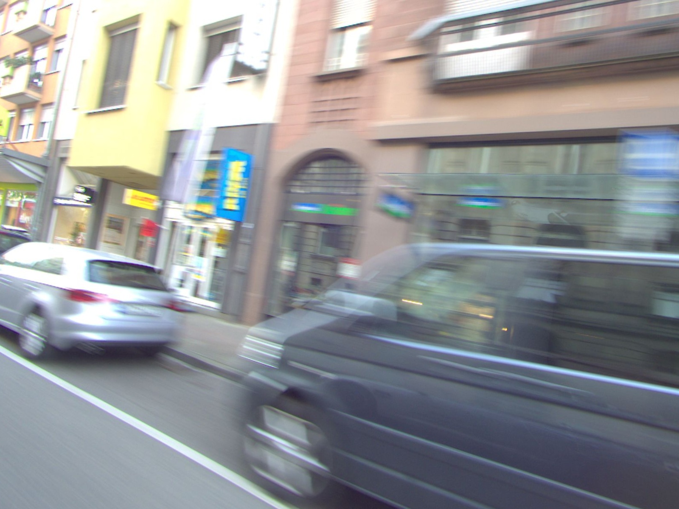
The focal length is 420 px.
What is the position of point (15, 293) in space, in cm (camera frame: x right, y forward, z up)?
(-431, 585, -51)

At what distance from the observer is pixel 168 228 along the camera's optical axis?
41.5 ft

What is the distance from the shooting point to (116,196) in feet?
50.3

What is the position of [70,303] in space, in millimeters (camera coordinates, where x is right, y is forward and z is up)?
(-3216, 5199, -563)

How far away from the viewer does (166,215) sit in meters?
12.7

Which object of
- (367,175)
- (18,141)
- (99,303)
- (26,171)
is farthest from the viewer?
(18,141)

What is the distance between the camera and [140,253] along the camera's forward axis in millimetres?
18009

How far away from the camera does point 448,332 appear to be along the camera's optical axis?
13.6 ft

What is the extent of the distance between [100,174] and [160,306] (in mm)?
10293

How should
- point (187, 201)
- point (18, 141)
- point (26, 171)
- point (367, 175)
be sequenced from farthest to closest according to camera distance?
point (18, 141)
point (26, 171)
point (367, 175)
point (187, 201)

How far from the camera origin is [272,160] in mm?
10274

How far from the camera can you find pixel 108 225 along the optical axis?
600 inches

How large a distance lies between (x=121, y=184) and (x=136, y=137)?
154 inches

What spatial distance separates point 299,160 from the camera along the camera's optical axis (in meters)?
9.86

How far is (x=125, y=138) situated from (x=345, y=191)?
268 inches

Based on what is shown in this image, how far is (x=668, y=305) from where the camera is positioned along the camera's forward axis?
6.46 feet

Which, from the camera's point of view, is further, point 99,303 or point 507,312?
point 99,303

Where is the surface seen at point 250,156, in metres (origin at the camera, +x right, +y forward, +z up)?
(-2.15, 10.45, 2.30)

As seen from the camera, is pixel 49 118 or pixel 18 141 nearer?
pixel 49 118

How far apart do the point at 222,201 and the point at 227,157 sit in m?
1.00

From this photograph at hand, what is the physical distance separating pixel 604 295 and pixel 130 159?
1259 cm

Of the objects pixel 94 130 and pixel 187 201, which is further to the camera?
pixel 94 130

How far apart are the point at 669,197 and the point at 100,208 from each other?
15.8 m
